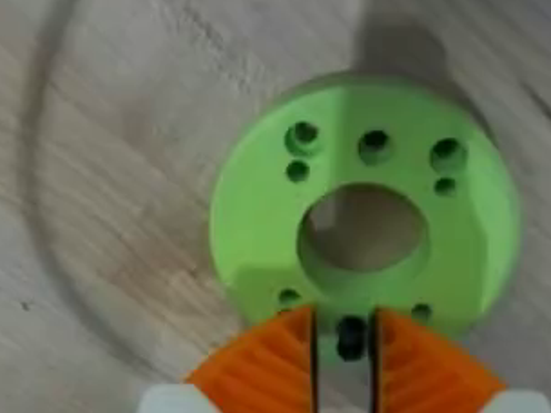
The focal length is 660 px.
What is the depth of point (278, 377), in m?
0.17
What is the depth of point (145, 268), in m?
0.22
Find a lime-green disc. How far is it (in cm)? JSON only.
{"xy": [357, 131], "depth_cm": 17.2}
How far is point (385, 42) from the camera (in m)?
0.18
